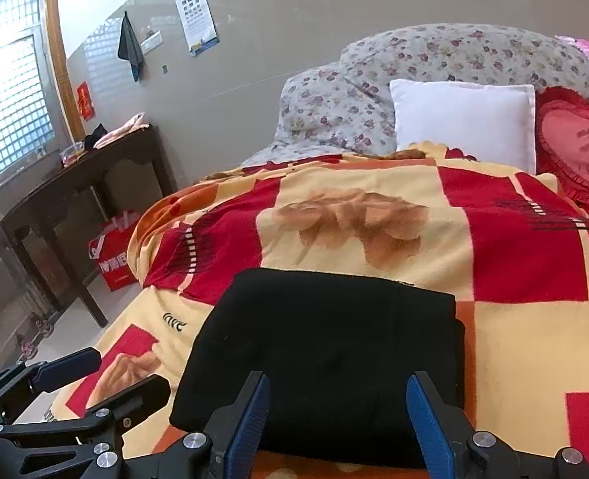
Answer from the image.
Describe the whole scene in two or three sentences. A gripper reaches toward a folded black fabric item lying on a bed with a red, cream and orange patterned cover. A white pillow and a red cushion rest against a floral-covered headboard at the back. To the left, a dark table with some items on it stands near a window.
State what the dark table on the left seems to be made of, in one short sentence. It seems to be made of wood.
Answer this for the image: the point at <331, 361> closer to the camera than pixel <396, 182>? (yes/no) Yes.
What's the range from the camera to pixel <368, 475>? 16.0 centimeters.
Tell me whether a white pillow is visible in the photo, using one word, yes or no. Yes
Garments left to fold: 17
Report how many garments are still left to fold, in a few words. 17 garments
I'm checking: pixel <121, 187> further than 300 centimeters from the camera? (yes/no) No.
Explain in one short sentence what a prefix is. A prefix is a group of letters added to the start of a word to change its meaning.
